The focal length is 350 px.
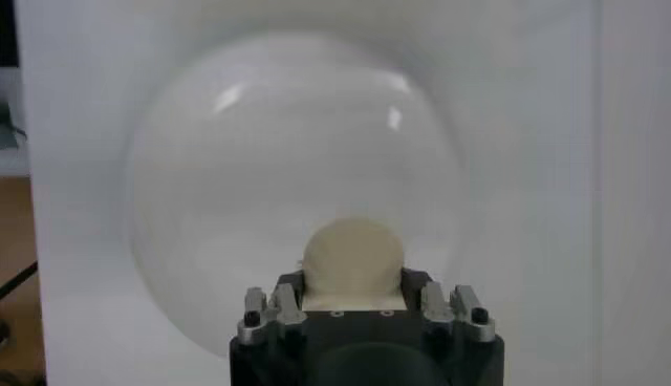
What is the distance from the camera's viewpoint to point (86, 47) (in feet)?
0.99

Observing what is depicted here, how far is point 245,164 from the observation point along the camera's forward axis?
1.073 feet

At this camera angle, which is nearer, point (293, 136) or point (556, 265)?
point (293, 136)

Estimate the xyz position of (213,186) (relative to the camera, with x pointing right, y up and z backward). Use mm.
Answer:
(-116, 12, -321)

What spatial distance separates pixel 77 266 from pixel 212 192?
13.6 cm

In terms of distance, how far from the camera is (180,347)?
0.33 m

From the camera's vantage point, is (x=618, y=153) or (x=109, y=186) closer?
(x=109, y=186)

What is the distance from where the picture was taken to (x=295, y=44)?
1.041ft

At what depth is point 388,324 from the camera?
0.503ft

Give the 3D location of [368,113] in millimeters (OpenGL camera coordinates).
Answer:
(30, 85, -343)

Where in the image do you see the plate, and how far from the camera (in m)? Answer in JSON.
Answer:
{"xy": [211, 189], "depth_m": 0.321}

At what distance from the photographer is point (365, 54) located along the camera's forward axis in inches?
12.88

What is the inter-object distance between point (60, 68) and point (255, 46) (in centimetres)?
16.9

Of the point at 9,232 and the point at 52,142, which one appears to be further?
the point at 9,232

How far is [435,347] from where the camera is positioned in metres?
0.14

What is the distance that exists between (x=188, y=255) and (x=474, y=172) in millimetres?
308

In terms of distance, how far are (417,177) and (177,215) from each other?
235 millimetres

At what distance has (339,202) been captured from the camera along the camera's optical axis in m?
0.35
